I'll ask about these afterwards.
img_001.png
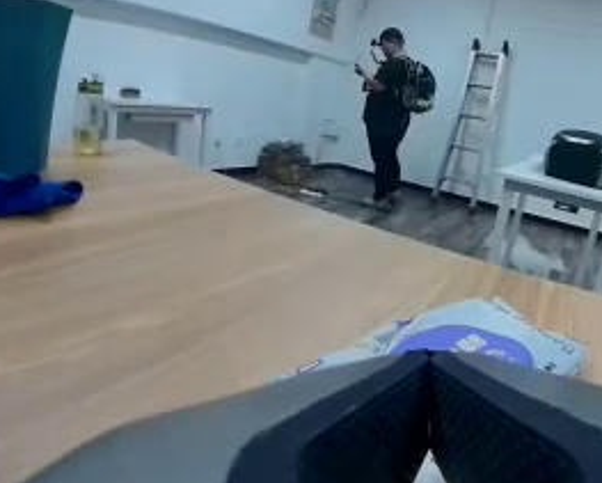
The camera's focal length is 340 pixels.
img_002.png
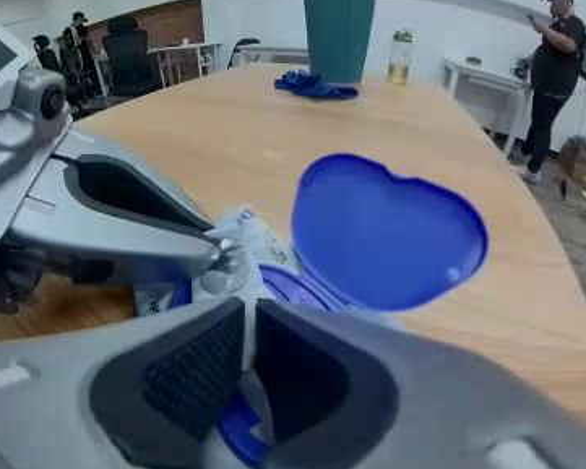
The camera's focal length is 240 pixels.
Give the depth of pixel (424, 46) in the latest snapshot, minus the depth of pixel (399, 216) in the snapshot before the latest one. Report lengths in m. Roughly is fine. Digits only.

-1.0

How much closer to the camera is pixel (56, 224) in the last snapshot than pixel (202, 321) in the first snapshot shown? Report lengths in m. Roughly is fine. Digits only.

0.2

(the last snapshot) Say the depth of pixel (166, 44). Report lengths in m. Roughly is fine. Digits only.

2.6

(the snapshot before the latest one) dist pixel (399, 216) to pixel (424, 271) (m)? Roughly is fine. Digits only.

2.7

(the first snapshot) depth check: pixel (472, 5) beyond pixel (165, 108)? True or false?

True

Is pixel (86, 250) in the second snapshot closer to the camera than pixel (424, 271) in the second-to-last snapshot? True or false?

True

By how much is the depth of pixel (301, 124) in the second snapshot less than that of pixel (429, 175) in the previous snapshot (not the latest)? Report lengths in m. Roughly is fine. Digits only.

3.3

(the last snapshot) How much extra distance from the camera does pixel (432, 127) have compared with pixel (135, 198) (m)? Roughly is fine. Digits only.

0.3

